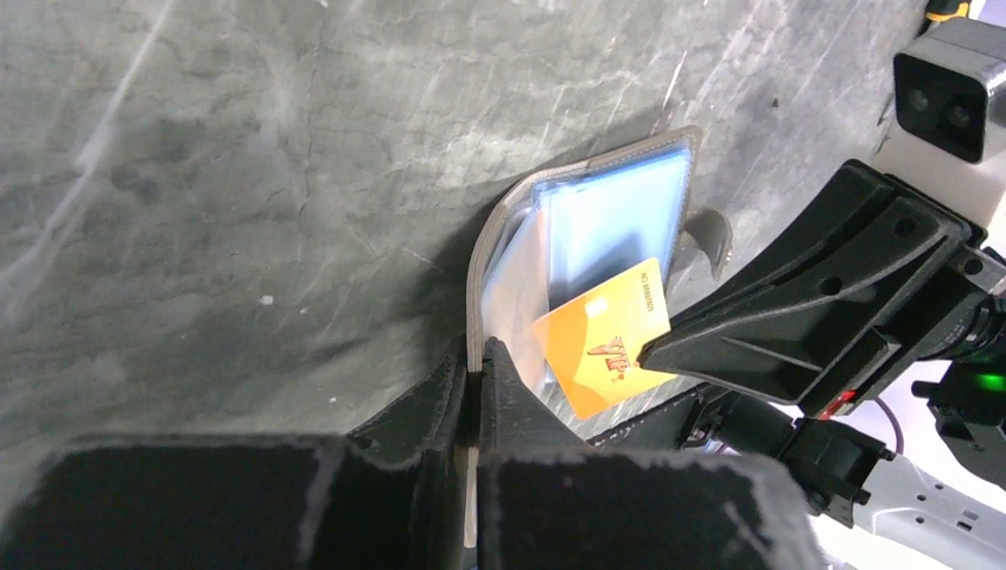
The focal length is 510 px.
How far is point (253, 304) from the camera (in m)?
0.123
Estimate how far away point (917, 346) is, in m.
0.210
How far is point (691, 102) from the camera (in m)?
0.223
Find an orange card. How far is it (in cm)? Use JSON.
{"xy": [596, 331], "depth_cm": 21.1}
